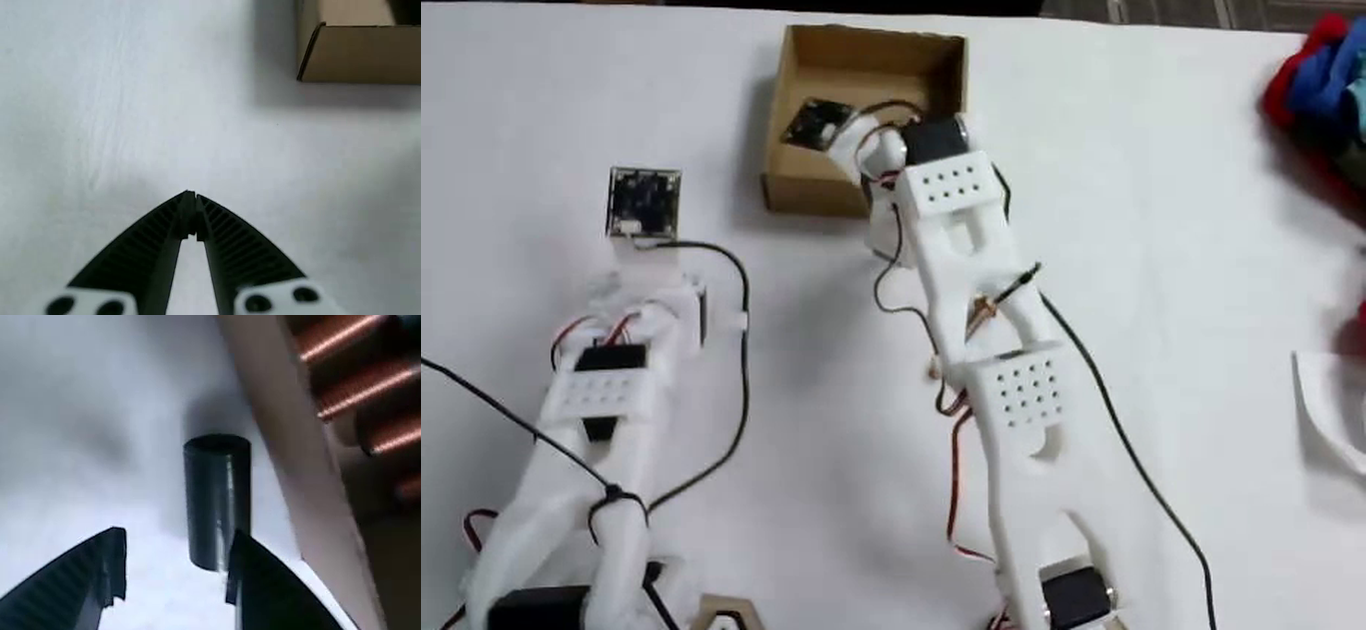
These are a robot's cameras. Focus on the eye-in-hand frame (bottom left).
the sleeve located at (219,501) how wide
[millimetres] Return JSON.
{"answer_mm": 18}
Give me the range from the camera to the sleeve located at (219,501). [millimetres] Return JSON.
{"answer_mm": 131}
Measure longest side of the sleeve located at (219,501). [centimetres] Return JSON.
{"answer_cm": 3.9}
